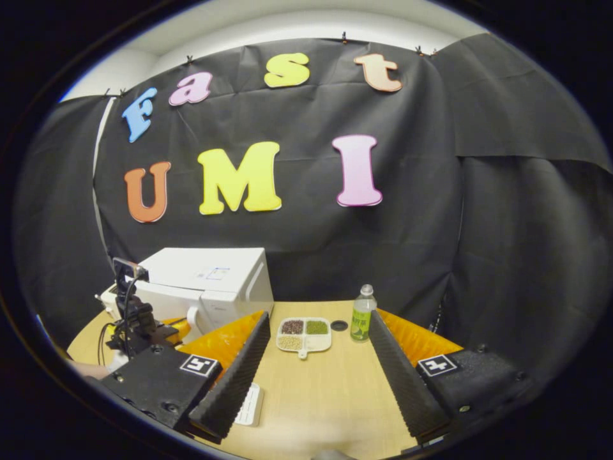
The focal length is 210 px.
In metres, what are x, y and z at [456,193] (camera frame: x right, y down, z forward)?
(0.610, -0.176, 0.659)

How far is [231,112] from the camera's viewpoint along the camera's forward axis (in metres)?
0.687

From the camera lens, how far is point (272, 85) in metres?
0.649

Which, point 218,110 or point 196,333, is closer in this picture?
point 196,333

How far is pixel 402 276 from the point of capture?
77.5cm

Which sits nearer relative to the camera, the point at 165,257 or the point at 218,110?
the point at 165,257

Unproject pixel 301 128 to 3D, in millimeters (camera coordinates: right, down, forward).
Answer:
(-24, -447, 703)

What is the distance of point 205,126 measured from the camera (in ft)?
2.295

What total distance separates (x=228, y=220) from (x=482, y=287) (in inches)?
41.23

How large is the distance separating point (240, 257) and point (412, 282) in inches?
27.80

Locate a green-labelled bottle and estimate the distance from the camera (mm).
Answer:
[361, 314], 436 mm

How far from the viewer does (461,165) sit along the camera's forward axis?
2.071ft

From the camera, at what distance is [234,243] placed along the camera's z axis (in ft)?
2.633

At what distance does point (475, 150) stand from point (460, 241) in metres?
0.432

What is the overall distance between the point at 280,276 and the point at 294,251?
0.454ft

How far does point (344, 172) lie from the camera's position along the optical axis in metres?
0.711

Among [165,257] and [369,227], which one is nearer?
[165,257]

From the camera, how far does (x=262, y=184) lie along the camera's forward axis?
2.483 ft

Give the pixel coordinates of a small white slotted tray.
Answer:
(250,404)

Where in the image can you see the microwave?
(209,284)
